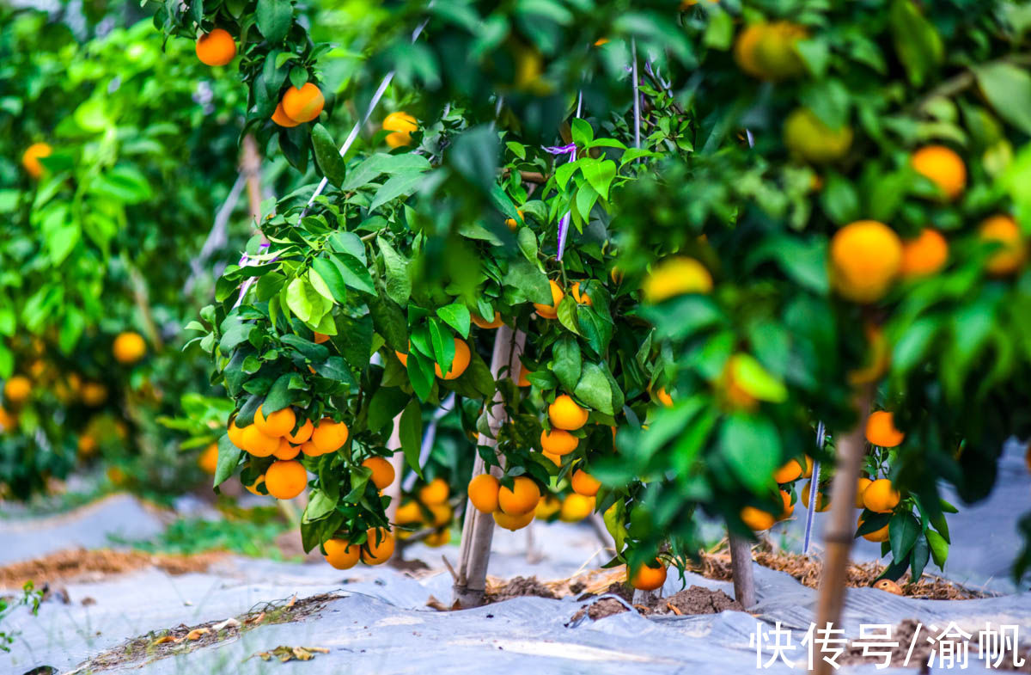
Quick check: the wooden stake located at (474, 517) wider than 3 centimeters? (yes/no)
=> Yes
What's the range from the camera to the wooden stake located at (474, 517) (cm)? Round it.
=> 246 centimeters
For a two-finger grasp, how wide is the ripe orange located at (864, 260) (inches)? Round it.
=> 3 inches
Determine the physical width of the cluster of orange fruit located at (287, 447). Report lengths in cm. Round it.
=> 16 centimeters
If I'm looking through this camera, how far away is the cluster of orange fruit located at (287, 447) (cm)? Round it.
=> 194 centimeters
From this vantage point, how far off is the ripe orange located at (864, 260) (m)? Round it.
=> 1.30 meters
